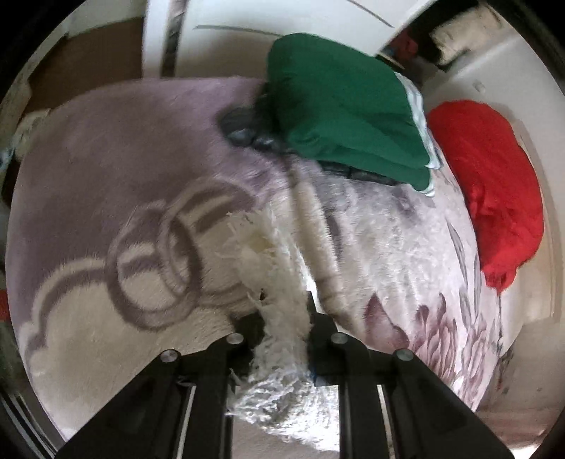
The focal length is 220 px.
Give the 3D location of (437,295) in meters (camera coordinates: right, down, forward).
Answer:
(0.305, 0.112, 0.350)

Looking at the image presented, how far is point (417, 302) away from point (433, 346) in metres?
0.118

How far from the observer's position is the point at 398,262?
310 mm

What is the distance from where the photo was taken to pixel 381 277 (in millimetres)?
286

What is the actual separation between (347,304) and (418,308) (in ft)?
0.549

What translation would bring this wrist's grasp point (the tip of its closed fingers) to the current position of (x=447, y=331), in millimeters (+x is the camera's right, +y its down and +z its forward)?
(360, 167, 220)

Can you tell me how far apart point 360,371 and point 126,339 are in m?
0.189

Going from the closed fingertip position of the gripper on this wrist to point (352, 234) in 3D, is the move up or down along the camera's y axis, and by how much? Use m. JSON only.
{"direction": "up", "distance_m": 0.043}

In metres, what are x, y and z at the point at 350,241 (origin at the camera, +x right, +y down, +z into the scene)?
(0.083, 0.001, 0.275)

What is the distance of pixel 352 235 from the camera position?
28.0 cm

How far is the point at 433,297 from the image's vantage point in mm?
340

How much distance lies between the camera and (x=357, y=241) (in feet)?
0.923

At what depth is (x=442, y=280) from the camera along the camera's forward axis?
0.372 metres

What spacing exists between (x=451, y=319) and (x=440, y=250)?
168mm

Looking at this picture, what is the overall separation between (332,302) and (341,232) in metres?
0.090

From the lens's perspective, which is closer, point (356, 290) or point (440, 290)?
point (356, 290)

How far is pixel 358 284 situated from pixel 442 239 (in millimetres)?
327

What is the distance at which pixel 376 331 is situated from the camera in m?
0.263

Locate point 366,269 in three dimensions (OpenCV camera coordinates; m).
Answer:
(0.107, 0.038, 0.277)

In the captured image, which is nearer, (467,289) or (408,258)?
(408,258)

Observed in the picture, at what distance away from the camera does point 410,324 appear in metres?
0.294

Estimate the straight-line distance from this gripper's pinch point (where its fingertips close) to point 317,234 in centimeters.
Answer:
13.6

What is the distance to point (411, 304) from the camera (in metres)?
0.300
